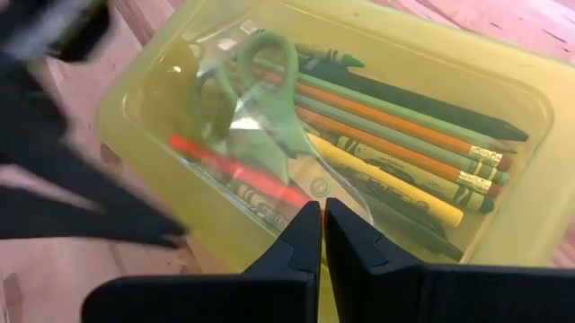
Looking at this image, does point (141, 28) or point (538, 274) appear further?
point (141, 28)

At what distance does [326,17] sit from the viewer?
192 millimetres

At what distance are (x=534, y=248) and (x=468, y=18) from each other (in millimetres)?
136

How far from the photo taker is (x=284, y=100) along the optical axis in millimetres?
180

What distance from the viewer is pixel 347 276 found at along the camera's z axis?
2.79 inches

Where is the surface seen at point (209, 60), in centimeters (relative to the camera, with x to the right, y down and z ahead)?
(-5.9, -7.3, 20.8)

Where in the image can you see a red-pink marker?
(235, 170)

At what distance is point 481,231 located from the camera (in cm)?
13.0

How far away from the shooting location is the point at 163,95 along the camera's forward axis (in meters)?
0.209

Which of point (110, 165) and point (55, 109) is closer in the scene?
point (55, 109)

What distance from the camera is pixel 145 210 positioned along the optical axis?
0.104 metres

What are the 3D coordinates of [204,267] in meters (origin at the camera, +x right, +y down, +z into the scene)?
(-0.048, 0.058, 0.159)

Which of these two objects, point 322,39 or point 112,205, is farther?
point 322,39

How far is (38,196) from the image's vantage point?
8.9 cm

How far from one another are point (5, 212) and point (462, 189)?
173 mm

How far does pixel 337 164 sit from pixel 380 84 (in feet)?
0.181

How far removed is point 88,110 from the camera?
21.7 cm

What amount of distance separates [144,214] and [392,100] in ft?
0.446
